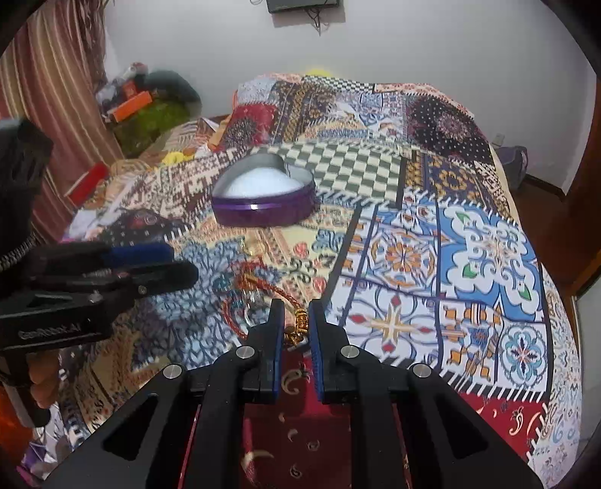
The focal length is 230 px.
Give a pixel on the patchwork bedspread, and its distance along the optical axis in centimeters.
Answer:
(451,245), 18.3 centimeters

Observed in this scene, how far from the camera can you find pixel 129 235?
22.6cm

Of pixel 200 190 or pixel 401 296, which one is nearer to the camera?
pixel 401 296

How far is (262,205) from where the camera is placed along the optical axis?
7.87 inches

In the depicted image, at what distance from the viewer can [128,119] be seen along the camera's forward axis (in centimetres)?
108.5

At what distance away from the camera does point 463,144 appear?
443mm

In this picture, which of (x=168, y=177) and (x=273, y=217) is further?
(x=168, y=177)

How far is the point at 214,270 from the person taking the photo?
0.18 meters

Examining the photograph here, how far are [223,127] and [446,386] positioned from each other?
761mm

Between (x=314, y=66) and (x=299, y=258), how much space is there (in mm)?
1399

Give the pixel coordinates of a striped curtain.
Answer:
(53, 93)

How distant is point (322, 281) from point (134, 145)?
1.82 meters

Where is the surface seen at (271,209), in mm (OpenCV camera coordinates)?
(-26, -31, 203)

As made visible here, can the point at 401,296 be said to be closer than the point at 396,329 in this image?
No

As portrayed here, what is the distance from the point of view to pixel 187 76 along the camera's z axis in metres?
1.24

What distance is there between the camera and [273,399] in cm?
6.4

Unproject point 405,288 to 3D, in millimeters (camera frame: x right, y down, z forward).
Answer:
(80, 33, 163)

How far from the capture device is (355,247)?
0.19m

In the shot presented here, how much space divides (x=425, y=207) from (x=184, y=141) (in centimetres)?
105.2
